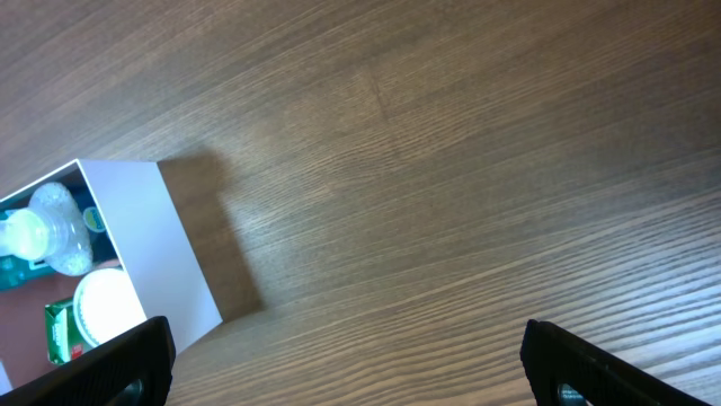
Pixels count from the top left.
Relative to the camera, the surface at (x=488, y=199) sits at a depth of 33.3 cm.
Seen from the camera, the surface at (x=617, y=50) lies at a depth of 30.5 cm.
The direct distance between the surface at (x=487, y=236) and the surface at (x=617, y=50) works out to 19.1 cm.
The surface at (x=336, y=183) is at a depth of 35.9 cm.
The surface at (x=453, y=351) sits 35.0 cm from the camera.
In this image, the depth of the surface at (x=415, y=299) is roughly 35.3 cm.
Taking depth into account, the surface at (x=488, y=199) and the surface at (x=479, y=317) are 11.2 cm apart.
